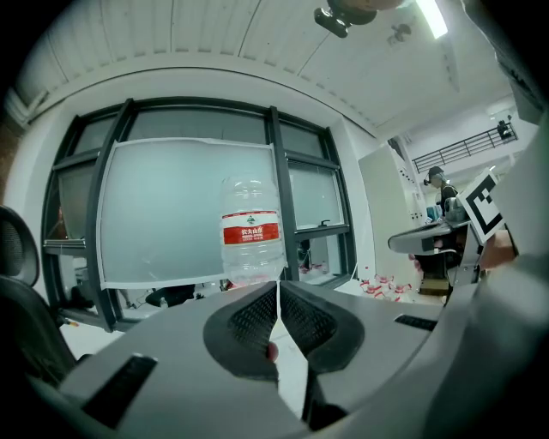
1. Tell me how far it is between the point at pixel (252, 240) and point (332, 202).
Approximately 134 centimeters.
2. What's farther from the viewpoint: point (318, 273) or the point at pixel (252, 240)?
Point (318, 273), it's more distant.
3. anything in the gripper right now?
Nothing clearly held.
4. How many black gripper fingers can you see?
There are two black gripper fingers.
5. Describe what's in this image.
A fisheye wrist view of a white room, with black gripper fingers in front of a big clear plastic bottle with a red label, a dark-framed window behind it and a person off to the right.
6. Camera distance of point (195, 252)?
I'd say 85 centimeters.
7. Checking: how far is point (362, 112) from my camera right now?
About 152 centimeters from the camera.
